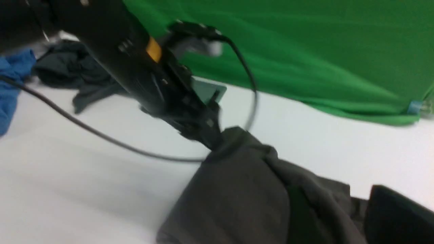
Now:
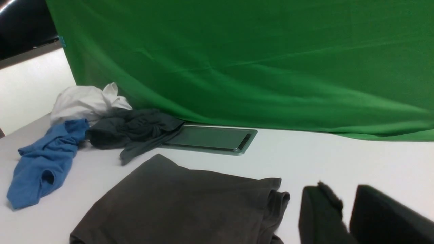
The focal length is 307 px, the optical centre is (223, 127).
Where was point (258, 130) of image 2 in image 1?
[227, 88]
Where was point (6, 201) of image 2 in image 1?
out of view
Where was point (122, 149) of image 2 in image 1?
[75, 92]
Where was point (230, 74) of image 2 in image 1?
[204, 22]
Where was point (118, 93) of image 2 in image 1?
hidden
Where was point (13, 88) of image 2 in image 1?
out of view
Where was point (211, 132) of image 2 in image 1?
hidden
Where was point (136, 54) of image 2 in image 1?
out of view
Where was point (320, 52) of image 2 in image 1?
[307, 19]
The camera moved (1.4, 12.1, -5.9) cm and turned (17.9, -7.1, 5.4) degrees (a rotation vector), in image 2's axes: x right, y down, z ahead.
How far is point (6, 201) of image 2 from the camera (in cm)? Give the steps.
In image 1: out of view, so can't triangulate
Depth ≈ 70.1 cm
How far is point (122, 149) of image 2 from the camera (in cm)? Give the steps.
In image 1: (75, 92)
Lens distortion: small
Without the rotation = (75, 92) rotated by (-17.9, 7.1, -5.4) degrees = (119, 200)
Parallax in y = 200 - 149 = 51 px
Pixels from centre = 200 - 127 = 73 px
Depth = (focal length * move down - pixels from centre * move ahead) / parallax = (307 * 12.1 - 73 * (-5.9)) / 51 = (3714.7 - (-430.7)) / 51 = 4145.4 / 51 = 81.3 cm
